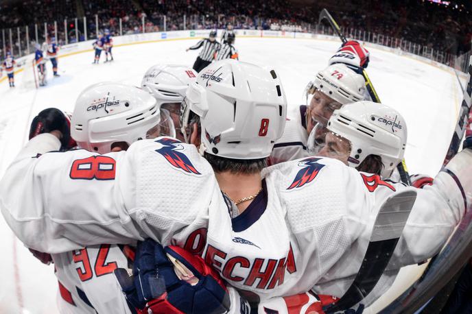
[request] Which is nearest the camera out of the white hockey helmet located at column 237, row 108 and the red and blue hockey glove located at column 52, row 125?
Options: the white hockey helmet | the red and blue hockey glove
[reply] the white hockey helmet
[request] Which has more distance from the camera: the gold chain necklace or the hockey stick located at column 368, row 86?
Options: the hockey stick | the gold chain necklace
[reply] the hockey stick
[request] Tell me how far into the scene the hockey player located at column 322, row 101 sits, measured from the camera.
Options: 13.8 ft | 7.4 ft | 4.0 ft | 25.4 ft
[reply] 7.4 ft
[request] Depth to point column 360, row 227, please.
Options: 7.4 ft | 14.1 ft | 3.9 ft | 2.1 ft
[reply] 3.9 ft
[request] The white hockey helmet located at column 237, row 108 and point column 104, row 166: distance?
Options: 0.7 ft | 1.1 ft | 0.4 ft
[reply] 1.1 ft
